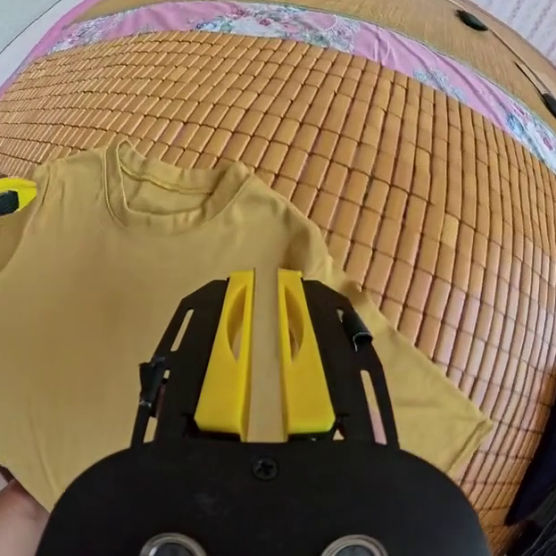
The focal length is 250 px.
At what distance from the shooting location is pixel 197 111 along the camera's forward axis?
10.50 inches

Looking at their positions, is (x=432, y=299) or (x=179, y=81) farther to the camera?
(x=179, y=81)

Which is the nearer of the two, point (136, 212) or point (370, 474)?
point (370, 474)

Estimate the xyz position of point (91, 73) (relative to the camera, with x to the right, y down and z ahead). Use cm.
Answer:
(-36.3, -39.9, 30.0)

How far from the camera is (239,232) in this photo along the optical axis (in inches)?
9.32

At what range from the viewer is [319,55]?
0.292 m

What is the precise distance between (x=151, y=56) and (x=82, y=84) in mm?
151

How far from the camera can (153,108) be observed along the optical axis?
0.272 metres

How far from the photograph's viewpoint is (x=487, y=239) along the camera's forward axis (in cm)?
24.1

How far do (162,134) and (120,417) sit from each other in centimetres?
33.0

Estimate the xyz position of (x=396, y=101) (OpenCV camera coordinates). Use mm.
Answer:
(167, -242, 272)

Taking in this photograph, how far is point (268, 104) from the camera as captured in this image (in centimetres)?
26.7

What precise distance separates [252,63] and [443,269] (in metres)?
0.379

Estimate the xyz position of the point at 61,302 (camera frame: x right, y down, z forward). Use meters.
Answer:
(-0.251, 0.031, 0.223)

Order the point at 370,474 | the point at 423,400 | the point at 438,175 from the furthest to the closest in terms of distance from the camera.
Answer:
1. the point at 438,175
2. the point at 423,400
3. the point at 370,474

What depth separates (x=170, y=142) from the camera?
0.854ft

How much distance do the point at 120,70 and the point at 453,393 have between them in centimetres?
67.4

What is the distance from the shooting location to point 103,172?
0.248 m

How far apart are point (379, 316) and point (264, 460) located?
199mm

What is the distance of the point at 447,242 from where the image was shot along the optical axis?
0.235m

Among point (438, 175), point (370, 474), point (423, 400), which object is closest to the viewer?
point (370, 474)

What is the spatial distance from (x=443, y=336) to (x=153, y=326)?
0.289m

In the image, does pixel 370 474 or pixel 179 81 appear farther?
pixel 179 81
